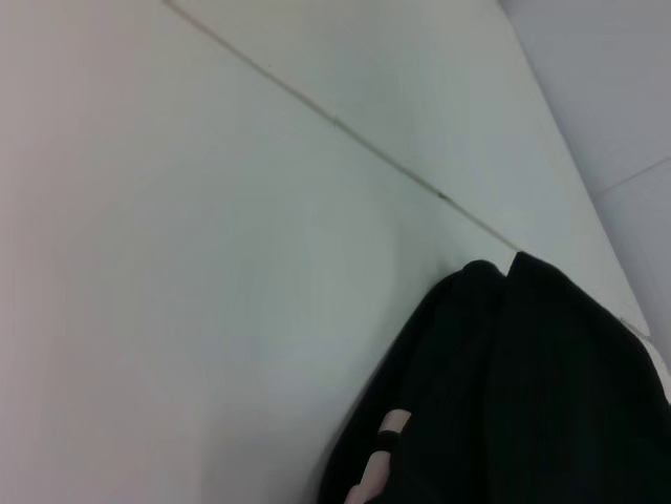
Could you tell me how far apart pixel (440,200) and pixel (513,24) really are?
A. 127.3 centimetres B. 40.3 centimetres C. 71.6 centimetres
C
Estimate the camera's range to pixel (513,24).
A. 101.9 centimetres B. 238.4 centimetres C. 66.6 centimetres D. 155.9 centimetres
A
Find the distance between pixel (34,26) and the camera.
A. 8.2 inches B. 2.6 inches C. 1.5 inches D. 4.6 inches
A
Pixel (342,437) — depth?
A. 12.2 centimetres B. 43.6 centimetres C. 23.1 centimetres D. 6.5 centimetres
C
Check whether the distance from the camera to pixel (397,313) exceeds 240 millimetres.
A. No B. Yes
B
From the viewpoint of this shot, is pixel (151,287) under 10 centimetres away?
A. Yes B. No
B
